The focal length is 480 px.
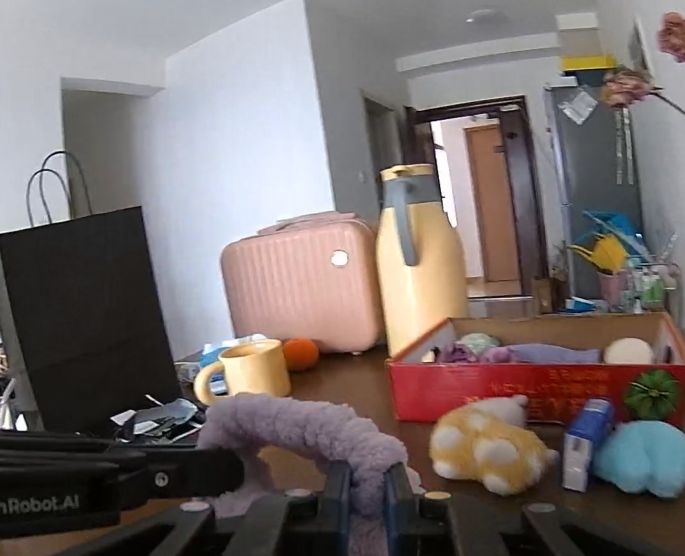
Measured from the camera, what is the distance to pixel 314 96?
10.189 ft

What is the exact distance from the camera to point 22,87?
242.7cm

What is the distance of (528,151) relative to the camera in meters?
4.61

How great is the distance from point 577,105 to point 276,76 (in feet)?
6.75

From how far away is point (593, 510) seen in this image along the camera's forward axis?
0.964 ft

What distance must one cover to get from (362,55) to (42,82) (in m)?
2.57

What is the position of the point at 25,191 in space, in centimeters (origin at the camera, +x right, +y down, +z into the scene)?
(-196.9, -62.3, 250.1)

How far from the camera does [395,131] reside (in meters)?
4.50

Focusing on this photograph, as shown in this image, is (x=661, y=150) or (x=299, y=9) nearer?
(x=661, y=150)

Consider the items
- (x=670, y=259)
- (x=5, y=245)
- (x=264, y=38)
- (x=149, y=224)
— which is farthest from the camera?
(x=149, y=224)

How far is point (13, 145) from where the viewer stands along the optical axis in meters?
2.41

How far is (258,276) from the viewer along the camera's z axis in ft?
2.91

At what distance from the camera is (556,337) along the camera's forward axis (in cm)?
63.4

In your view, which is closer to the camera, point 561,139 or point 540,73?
point 561,139

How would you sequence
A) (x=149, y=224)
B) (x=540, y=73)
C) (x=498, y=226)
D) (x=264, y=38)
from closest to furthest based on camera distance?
(x=264, y=38), (x=149, y=224), (x=540, y=73), (x=498, y=226)

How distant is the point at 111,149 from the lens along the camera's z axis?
3975 millimetres

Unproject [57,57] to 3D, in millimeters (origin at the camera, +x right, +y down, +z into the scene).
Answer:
(-1969, -1622, 2662)

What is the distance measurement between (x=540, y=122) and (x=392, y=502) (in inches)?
198.93

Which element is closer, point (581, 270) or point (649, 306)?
point (649, 306)

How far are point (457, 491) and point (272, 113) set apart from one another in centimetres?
324.1

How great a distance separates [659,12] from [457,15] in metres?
2.48

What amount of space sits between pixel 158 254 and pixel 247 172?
1141mm

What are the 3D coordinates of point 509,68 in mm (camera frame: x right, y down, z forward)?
(1669, -2238, 4448)
